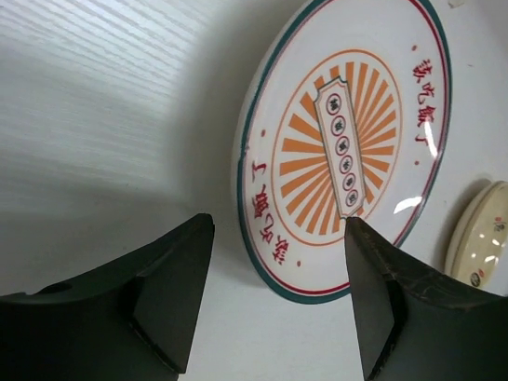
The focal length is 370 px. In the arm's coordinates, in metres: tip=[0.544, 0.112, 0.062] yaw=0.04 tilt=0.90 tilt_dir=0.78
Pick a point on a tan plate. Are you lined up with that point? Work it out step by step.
Tan plate: pixel (482, 243)
Where the gripper would land if lowered vertically: (245, 206)
Gap right in the image ≈ 0.359 m
Gap up in the image ≈ -0.153 m
Image right, in the arm's axes = (cos(yaw), sin(yaw)) = (cos(0.04), sin(0.04)) = (0.999, 0.040)
Image up, in the arm's axes = (-sin(yaw), cos(yaw)) = (-0.040, 0.999)
Move = gap right × image right + gap up × image up = 0.359 × (0.999, 0.040) + (-0.153) × (-0.040, 0.999) = (0.365, -0.138) m
Target = tip + move = (0.544, 0.112) + (0.365, -0.138) = (0.909, -0.026) m
Length of the move = √(0.365² + (-0.138)²) = 0.390 m
Lined up (within 0.02 m)? 0.390 ≥ 0.02, so no
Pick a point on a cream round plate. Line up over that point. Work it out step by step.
Cream round plate: pixel (344, 126)
Where the gripper would land if lowered vertically: (245, 206)
Gap right in the image ≈ 0.074 m
Gap up in the image ≈ 0.027 m
Image right, in the arm's axes = (cos(yaw), sin(yaw)) = (cos(0.04), sin(0.04)) = (0.999, 0.040)
Image up, in the arm's axes = (-sin(yaw), cos(yaw)) = (-0.040, 0.999)
Move = gap right × image right + gap up × image up = 0.074 × (0.999, 0.040) + 0.027 × (-0.040, 0.999) = (0.073, 0.030) m
Target = tip + move = (0.544, 0.112) + (0.073, 0.030) = (0.617, 0.142) m
Length of the move = √(0.073² + 0.030²) = 0.079 m
Lined up already (within 0.02 m)? 0.079 ≥ 0.02, so no
